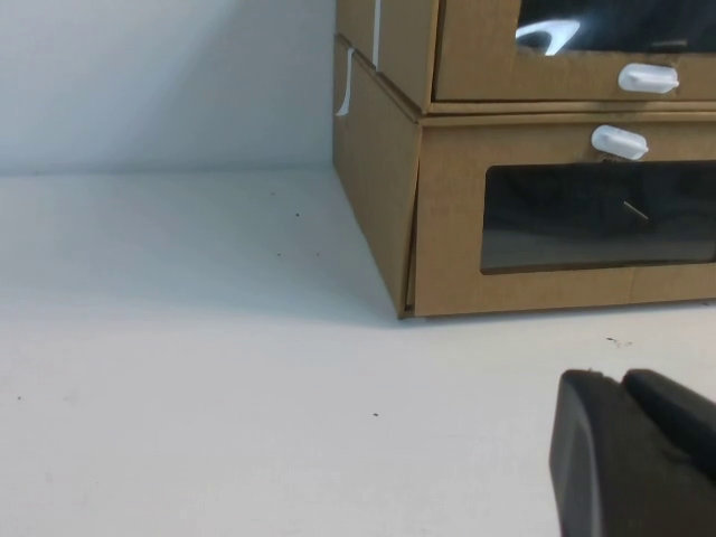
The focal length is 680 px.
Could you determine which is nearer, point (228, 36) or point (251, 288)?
point (251, 288)

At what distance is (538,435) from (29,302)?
276mm

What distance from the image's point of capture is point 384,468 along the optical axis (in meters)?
0.275

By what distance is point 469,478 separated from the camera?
27.3 cm

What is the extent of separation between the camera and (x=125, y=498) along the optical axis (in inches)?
9.98

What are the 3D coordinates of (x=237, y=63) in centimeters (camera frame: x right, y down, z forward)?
(-8.9, -16.9, 53.7)

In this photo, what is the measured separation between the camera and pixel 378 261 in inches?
16.72

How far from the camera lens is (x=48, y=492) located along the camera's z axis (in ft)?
0.834

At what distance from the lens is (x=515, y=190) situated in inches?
14.51

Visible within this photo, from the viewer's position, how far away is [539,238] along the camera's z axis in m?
0.386

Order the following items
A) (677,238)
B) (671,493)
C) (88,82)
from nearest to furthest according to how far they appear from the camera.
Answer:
(671,493) < (677,238) < (88,82)

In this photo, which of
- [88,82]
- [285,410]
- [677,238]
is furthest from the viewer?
[88,82]

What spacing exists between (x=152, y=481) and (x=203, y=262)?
190mm

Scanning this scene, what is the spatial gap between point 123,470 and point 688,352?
0.286 metres

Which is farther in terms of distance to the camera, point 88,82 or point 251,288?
point 88,82

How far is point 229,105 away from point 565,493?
494 mm

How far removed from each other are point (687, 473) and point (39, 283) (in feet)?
1.264

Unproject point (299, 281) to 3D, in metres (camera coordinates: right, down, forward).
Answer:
(-0.031, 0.002, 0.412)

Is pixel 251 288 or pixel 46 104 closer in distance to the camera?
pixel 251 288

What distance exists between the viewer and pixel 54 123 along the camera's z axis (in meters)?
0.532

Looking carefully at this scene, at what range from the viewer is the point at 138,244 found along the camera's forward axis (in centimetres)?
44.9

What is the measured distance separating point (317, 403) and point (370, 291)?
4.42 inches

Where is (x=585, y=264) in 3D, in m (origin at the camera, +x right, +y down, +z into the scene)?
(0.136, -0.008, 0.396)
